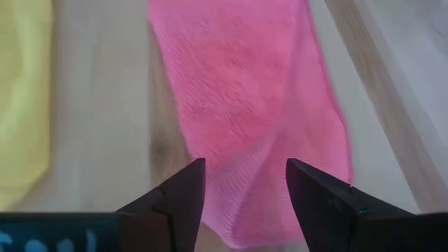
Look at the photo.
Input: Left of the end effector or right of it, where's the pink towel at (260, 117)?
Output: Right.
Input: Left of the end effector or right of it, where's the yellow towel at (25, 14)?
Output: Left.
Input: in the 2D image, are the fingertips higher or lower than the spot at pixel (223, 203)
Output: Higher.
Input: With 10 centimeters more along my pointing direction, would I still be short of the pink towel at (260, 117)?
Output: No.
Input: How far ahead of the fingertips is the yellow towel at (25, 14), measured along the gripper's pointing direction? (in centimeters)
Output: 10.7 centimeters.
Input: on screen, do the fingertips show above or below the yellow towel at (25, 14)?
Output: Below.
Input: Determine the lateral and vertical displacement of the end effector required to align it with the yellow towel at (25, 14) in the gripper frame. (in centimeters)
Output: 17.2 centimeters left and 7.7 centimeters up.
